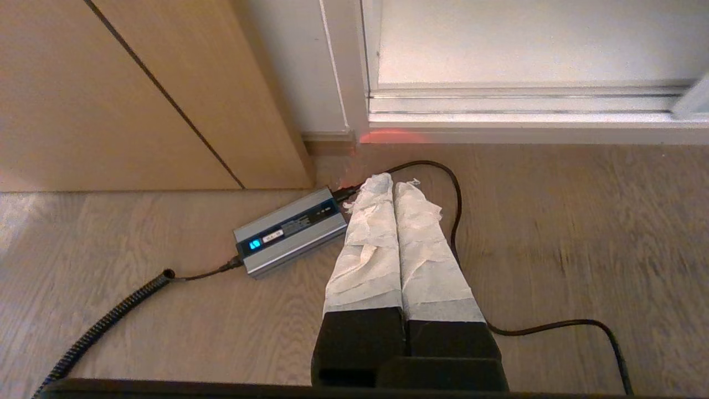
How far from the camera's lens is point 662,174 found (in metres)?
0.777

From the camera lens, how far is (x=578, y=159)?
0.810m

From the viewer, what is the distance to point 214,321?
2.432 ft

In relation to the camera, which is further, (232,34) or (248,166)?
(248,166)

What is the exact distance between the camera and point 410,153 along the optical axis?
85.9 centimetres

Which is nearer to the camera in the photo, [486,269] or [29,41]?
[29,41]

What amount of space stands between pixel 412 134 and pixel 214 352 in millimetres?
635

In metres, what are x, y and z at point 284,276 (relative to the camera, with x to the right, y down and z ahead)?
(-0.151, 0.155, 0.766)

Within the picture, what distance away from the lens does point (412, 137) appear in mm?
853

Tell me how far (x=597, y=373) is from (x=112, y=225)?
107.8 cm

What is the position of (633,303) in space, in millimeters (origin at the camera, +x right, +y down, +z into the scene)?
(529, 191, 676)

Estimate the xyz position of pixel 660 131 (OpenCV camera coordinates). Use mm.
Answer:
(662, -155, 772)

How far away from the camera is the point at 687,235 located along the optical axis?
0.719 metres

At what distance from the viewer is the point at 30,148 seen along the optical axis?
2.306ft

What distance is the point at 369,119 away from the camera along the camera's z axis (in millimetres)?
826

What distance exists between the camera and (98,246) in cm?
84.6

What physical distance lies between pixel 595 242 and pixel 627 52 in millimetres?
450

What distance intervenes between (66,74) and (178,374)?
0.550 metres

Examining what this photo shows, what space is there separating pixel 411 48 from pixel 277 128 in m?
0.457

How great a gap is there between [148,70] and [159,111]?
88 mm

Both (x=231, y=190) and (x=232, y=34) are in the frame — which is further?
(x=231, y=190)
